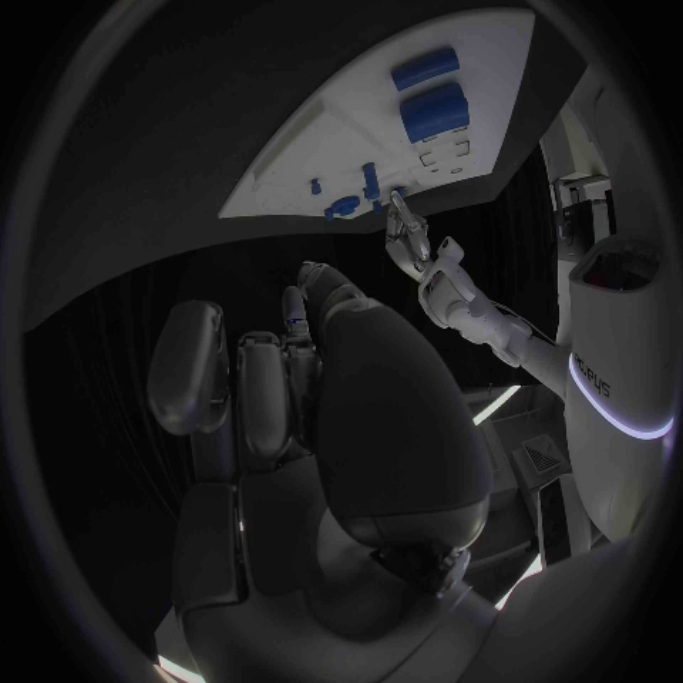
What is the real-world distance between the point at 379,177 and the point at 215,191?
0.822ft

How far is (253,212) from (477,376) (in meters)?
1.52

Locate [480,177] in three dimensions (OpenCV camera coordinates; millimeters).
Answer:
(321, -291, 295)

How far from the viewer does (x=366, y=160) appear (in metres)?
0.19

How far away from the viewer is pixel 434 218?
1016 mm

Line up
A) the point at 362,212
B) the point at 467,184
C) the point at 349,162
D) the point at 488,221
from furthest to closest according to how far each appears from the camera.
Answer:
1. the point at 488,221
2. the point at 362,212
3. the point at 467,184
4. the point at 349,162

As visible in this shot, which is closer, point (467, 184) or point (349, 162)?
point (349, 162)

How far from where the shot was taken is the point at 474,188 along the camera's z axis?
372 millimetres

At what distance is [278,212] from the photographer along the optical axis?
317 mm

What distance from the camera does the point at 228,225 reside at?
29.3 cm

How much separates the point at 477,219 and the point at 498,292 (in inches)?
16.25

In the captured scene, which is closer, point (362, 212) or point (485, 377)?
point (362, 212)

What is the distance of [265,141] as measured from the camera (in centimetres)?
14.4

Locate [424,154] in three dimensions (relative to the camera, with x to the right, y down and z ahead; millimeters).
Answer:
(108, -182, 178)

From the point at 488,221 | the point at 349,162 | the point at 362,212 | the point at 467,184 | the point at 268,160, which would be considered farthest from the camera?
the point at 488,221

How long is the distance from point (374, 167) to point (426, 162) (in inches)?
2.79

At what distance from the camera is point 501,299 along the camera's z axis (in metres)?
1.01

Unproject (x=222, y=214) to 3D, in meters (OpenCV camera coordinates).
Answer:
(-0.170, -0.151, 0.234)

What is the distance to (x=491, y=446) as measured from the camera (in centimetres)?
168.6

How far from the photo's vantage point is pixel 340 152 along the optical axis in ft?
0.55

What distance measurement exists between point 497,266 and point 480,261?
132mm

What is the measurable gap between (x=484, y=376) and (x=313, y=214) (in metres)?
1.44

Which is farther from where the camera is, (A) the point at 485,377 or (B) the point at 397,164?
(A) the point at 485,377
